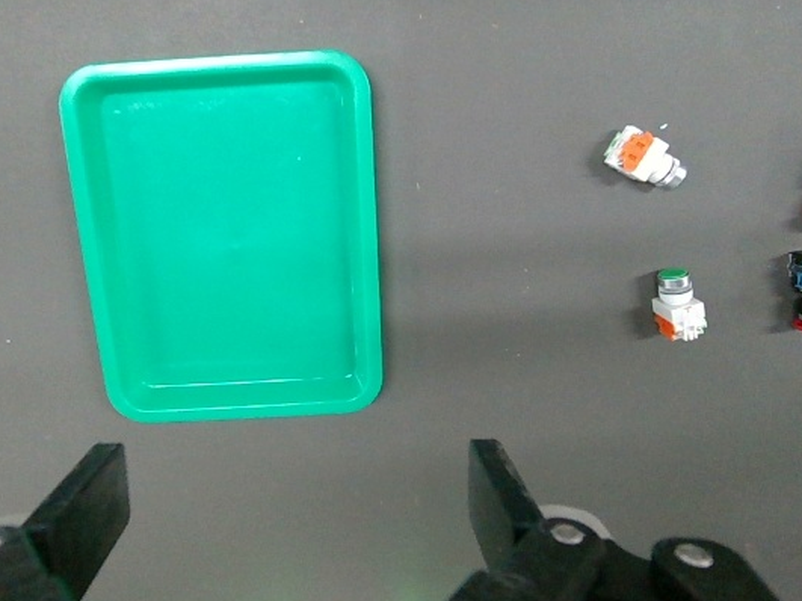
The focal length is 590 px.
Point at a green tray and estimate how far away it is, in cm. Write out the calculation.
Pixel: (222, 183)
Opposite edges: (213, 58), (233, 417)
Size in pixels = √((233 − 213)² + (417 − 58)²) = 360 px
True size ≈ 33.0 cm
Distance from the camera = focal length × true size / size in pixels = 590 × 33.0 / 360 = 54.1 cm
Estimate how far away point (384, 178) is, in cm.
53.5
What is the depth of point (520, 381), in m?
0.586
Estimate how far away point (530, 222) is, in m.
0.546
